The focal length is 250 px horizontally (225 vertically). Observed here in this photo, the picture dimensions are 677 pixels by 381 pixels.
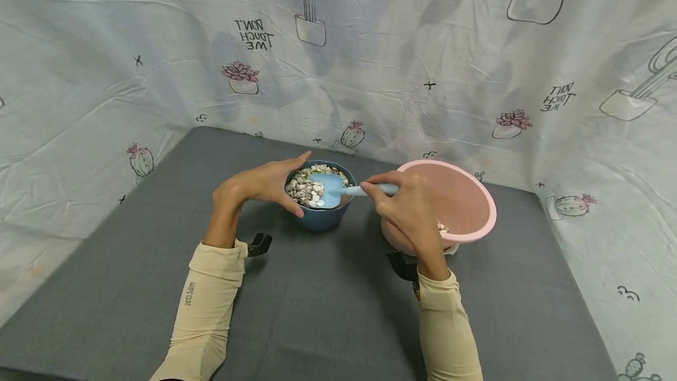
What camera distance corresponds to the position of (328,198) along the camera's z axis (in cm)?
44.1

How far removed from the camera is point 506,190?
2.356ft

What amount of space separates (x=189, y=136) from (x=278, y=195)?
1.502 ft

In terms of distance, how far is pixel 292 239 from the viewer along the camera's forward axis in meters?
0.520

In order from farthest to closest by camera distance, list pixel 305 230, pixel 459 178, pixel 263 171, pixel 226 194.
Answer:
pixel 305 230, pixel 459 178, pixel 263 171, pixel 226 194

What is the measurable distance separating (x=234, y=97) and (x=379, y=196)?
0.490 meters

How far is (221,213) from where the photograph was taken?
1.158 ft

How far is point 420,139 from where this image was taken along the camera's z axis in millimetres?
634

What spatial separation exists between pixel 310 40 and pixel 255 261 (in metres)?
0.489

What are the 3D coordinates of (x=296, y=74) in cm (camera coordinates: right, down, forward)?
(-10.1, -28.4, 54.6)

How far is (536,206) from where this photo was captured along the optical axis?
684mm

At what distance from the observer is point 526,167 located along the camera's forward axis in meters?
0.646

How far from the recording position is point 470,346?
337mm

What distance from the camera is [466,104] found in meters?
0.533

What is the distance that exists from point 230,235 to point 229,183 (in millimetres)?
85

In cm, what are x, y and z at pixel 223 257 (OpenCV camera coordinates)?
(-16.7, 10.5, 34.9)

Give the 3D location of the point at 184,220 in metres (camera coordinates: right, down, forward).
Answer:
(-0.321, 0.069, 0.503)

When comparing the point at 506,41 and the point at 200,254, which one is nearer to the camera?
the point at 200,254

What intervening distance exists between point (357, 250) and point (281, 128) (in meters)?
0.415

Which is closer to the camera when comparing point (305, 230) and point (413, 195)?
point (413, 195)

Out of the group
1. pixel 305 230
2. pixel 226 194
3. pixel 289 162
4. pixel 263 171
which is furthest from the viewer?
pixel 305 230

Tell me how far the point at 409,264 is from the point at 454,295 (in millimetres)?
80

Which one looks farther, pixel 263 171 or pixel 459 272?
pixel 459 272
